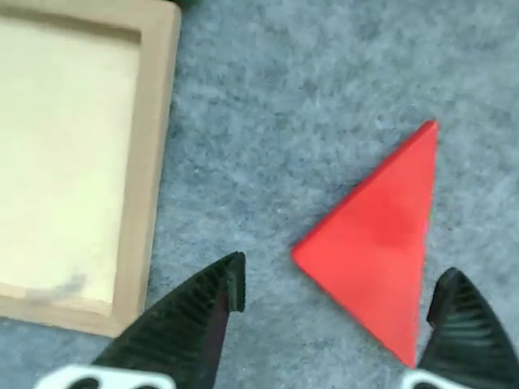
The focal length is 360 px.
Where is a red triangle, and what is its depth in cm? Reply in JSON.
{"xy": [365, 251], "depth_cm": 13.6}
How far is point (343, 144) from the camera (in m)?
0.13
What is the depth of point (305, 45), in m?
0.13
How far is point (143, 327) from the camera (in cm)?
8.7
